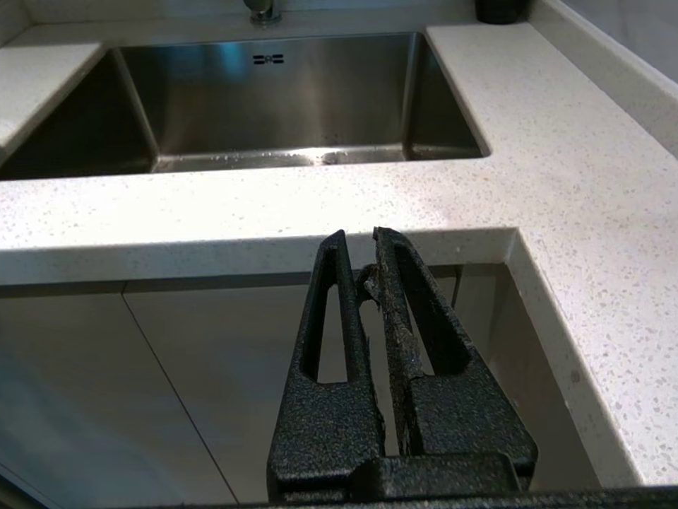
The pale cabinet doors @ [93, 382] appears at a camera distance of 52.1 centimetres.
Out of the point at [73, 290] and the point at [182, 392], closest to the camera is the point at [73, 290].
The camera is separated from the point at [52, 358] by 48.5 centimetres.
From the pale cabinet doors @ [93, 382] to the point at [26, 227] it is 22.8 centimetres.
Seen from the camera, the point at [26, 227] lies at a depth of 37.4 centimetres.
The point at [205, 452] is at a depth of 66.5 centimetres.
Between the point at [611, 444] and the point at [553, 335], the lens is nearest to the point at [611, 444].
